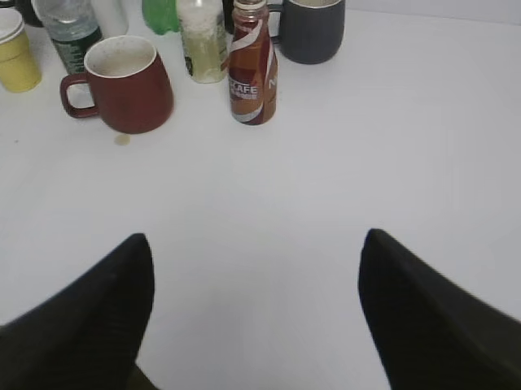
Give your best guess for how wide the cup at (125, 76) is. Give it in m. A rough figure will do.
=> 0.12 metres
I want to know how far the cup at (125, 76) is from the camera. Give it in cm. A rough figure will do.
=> 41 centimetres
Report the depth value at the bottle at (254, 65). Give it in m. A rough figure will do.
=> 0.41 metres
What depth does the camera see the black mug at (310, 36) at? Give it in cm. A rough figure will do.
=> 51 centimetres
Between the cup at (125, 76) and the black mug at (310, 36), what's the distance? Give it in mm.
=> 236 millimetres
